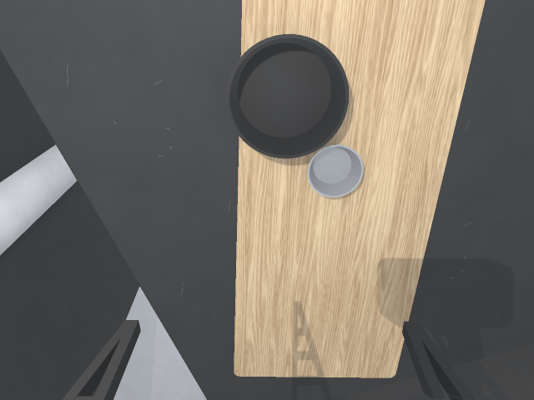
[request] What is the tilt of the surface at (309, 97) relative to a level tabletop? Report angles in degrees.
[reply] 0°.
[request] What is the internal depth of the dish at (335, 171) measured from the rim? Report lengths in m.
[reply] 0.018 m.
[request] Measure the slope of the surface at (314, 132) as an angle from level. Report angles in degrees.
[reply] 79°.
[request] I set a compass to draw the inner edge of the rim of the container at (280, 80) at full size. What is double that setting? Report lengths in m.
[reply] 0.098 m.
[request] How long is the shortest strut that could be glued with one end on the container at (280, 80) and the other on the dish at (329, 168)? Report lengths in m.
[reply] 0.013 m.
